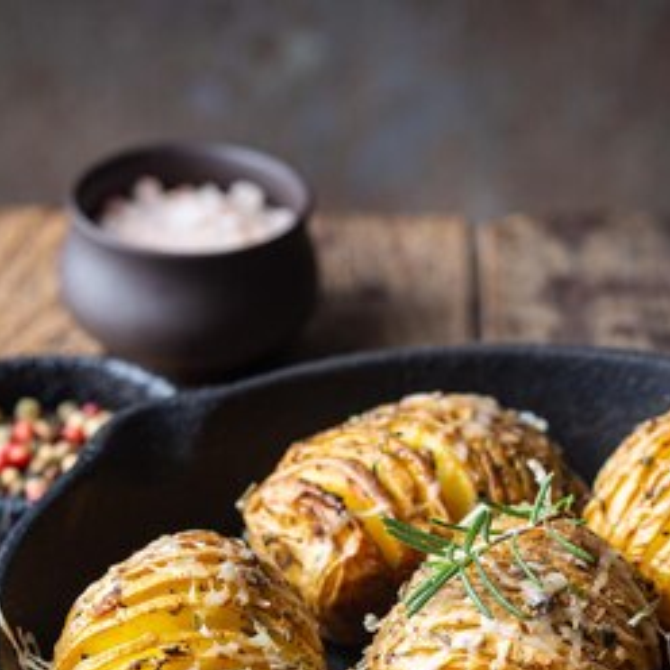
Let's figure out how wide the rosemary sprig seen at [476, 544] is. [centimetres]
about 2.6 centimeters
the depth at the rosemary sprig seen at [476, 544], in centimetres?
about 72.7 centimeters
